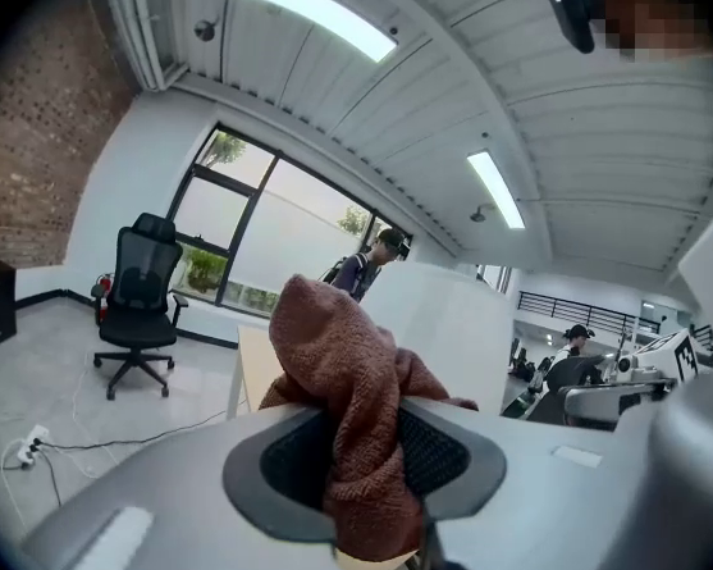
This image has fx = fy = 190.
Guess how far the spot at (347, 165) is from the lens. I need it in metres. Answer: Approx. 2.403 metres
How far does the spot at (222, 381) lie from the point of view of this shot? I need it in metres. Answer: Approx. 1.399 metres
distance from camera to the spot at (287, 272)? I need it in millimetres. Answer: Approx. 2607 millimetres
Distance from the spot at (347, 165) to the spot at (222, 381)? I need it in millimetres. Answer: Approx. 2850 millimetres
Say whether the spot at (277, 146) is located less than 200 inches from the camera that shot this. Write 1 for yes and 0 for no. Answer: 1
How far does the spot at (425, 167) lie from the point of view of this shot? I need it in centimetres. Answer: Approx. 217.0 centimetres
